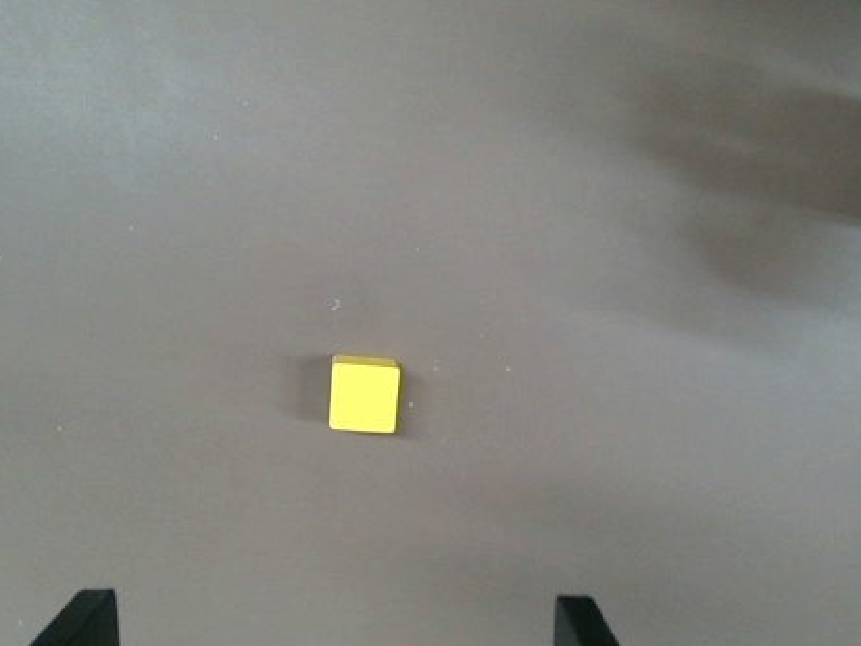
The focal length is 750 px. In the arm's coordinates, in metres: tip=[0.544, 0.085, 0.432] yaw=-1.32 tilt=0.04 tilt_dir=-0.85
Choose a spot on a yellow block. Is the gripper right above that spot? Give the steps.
Yellow block: at (360, 398)
Spot straight below the gripper: (355, 373)
Error right in the picture ≈ 0.003 m
Error up in the picture ≈ -0.019 m
Picture right, in the arm's axes = (cos(yaw), sin(yaw)) = (cos(-1.32), sin(-1.32)) = (0.248, -0.969)
Picture up, in the arm's axes = (-sin(yaw), cos(yaw)) = (0.969, 0.248)
Move = error right * picture right + error up * picture up = 0.003 * (0.248, -0.969) + (-0.019) * (0.969, 0.248) = (-0.018, -0.008) m
New position = tip + move = (0.544, 0.085) + (-0.018, -0.008) = (0.526, 0.077) m
Length of the move = sqrt((-0.018)^2 + (-0.008)^2) = 0.01970 m
Lined up (within 0.02 m)? 0.01970 < 0.02, so yes
